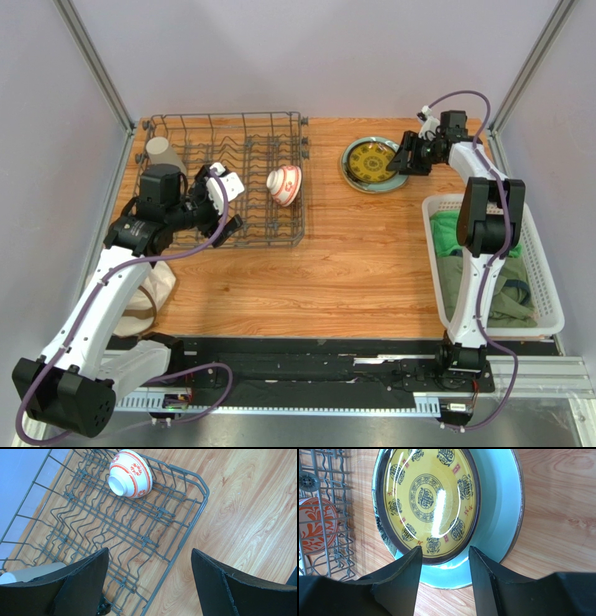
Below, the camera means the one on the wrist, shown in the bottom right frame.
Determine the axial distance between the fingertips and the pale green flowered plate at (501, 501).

1.4 cm

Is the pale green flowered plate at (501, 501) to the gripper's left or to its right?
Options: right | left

right

